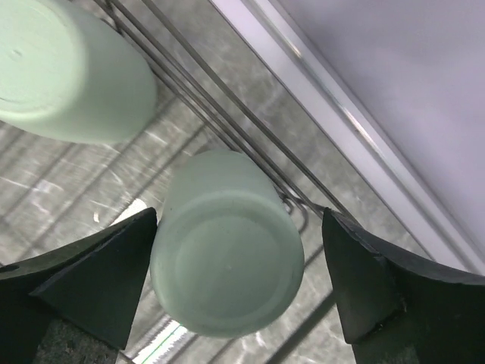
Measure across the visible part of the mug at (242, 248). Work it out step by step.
Actual span ≈ 5.9 cm
Endpoints: (158, 227), (303, 264)
Apparent span = √((303 − 158)² + (264 − 227)²) = 150 px
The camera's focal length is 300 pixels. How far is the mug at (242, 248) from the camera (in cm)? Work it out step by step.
Distance from the camera = focal length × actual span ÷ apparent span = 300 × 5.9 ÷ 150 = 11.8 cm
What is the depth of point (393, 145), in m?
0.286
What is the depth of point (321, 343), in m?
0.301
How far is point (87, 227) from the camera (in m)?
0.253
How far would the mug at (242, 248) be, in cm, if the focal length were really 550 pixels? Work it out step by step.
Distance from the camera = focal length × actual span ÷ apparent span = 550 × 5.9 ÷ 150 = 21.6 cm
